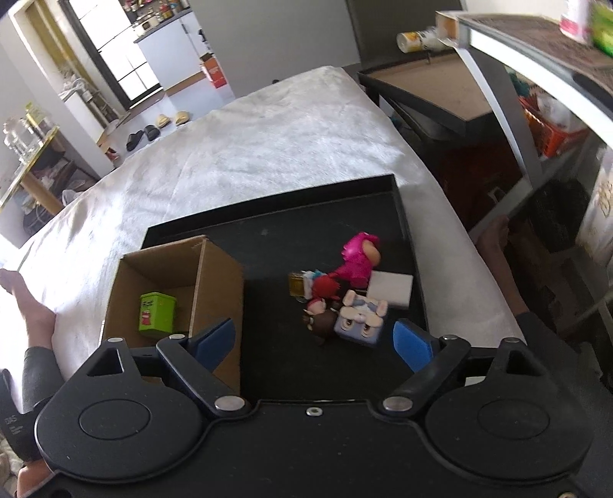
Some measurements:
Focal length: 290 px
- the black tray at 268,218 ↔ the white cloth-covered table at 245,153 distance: 191 mm
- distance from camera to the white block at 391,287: 281 mm
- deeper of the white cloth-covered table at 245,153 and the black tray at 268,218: the white cloth-covered table
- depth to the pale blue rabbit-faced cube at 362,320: 254 mm
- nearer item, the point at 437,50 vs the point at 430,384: the point at 430,384
